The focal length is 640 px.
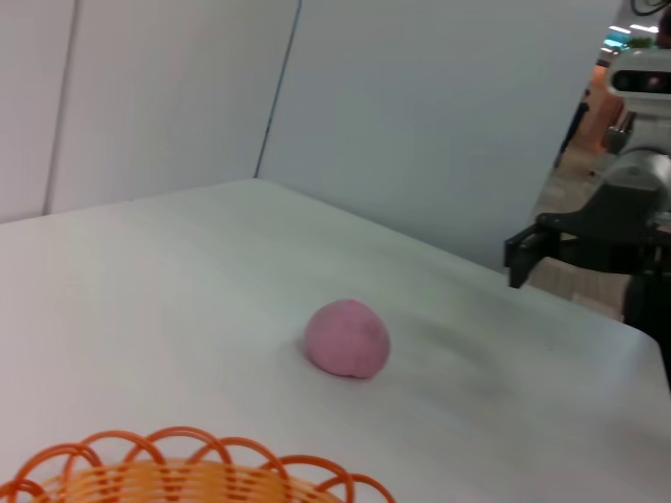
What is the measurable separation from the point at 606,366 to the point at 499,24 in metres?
0.421

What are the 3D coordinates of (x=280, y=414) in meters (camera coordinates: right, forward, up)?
(-0.030, 0.399, -0.100)

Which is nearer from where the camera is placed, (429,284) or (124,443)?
(124,443)

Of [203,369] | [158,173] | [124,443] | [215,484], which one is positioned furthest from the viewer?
[158,173]

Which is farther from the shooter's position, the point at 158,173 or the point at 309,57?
the point at 309,57

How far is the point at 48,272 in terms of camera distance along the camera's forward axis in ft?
1.586

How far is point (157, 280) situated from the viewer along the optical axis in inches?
20.56

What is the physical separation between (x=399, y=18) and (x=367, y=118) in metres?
0.130

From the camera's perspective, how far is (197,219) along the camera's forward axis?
2.245 ft

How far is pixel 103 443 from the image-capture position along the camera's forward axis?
0.332 m

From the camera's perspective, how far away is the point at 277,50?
829 mm

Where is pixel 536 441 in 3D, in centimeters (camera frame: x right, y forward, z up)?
(14.8, 46.0, -13.4)

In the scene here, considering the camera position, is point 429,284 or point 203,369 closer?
point 203,369

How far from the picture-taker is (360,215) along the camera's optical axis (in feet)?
2.934

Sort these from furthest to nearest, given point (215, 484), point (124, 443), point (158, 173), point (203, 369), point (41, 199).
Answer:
1. point (158, 173)
2. point (41, 199)
3. point (203, 369)
4. point (124, 443)
5. point (215, 484)

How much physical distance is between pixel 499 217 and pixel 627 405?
335mm

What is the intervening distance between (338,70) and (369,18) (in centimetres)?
7.6

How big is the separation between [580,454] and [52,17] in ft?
1.687

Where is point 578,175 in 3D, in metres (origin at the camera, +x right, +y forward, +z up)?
(1.882, 4.856, 0.599)

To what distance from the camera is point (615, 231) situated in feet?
1.482

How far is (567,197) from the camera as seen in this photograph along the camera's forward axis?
4.377 m

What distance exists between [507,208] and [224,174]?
0.372 metres

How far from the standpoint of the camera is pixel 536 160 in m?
0.811
